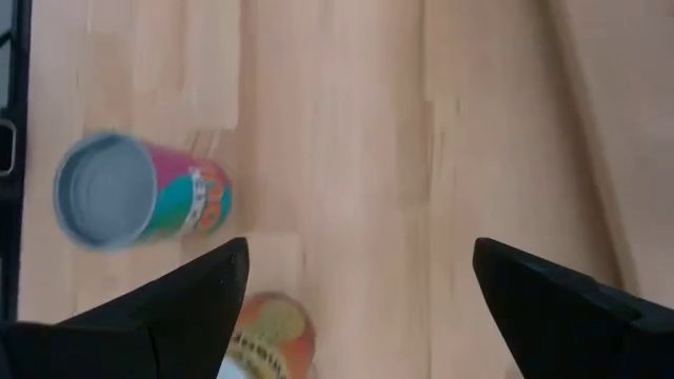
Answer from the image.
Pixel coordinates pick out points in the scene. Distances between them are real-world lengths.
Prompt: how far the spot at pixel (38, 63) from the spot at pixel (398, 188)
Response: 32.0 centimeters

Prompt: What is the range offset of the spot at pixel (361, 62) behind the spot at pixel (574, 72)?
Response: 5.7 centimeters

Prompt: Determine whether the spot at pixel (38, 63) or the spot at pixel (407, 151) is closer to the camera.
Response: the spot at pixel (407, 151)

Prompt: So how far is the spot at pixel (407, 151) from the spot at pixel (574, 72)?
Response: 10.3 centimeters

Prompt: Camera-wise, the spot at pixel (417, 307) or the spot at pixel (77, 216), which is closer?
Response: the spot at pixel (77, 216)

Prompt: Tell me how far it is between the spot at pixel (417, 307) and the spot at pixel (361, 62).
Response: 17.5 centimeters

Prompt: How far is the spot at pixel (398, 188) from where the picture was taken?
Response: 23.6 centimeters

